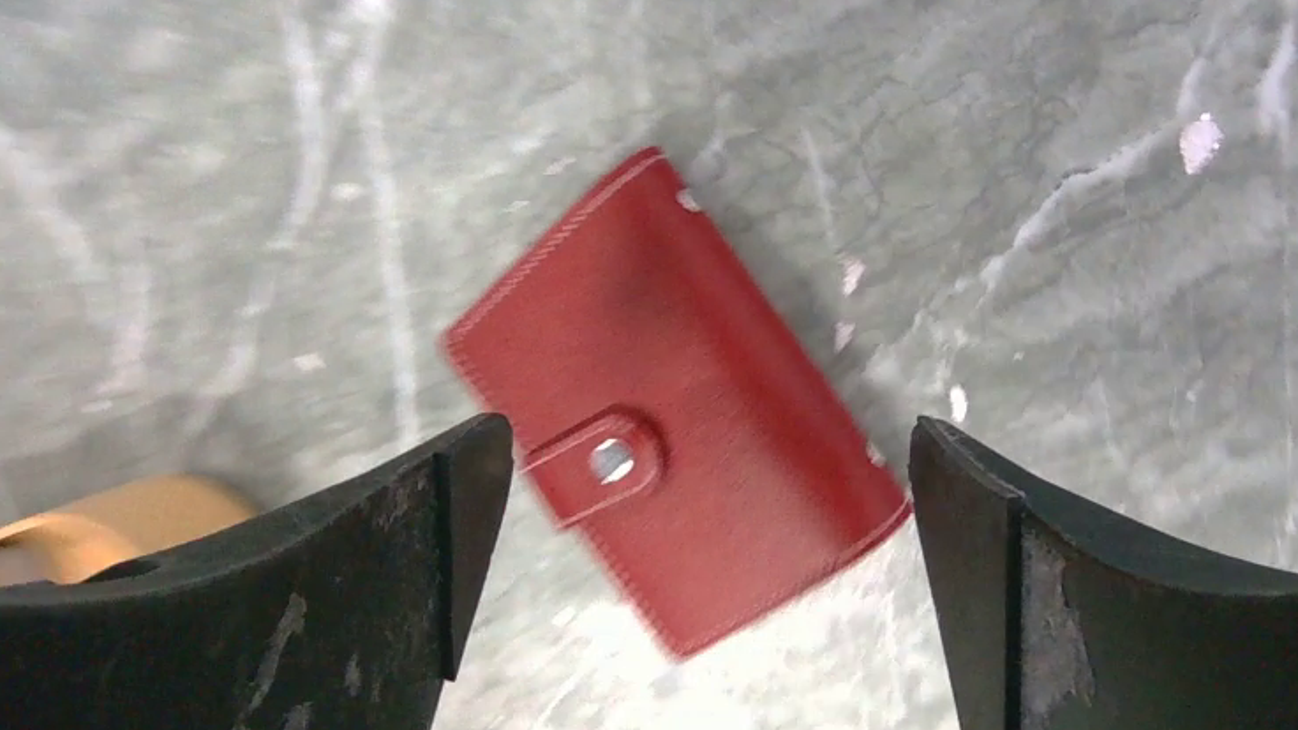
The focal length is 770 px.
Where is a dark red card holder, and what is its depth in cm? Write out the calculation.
Location: (683, 452)
Edges: (540, 240), (796, 597)
Size in pixels = √((796 - 540)² + (597 - 240)²) = 439 px
True size ≈ 10.4 cm
Depth = focal length × true size / size in pixels = 770 × 10.4 / 439 = 18.2 cm
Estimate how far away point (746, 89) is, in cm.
18.2
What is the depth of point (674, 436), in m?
0.181
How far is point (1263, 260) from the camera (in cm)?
16.1
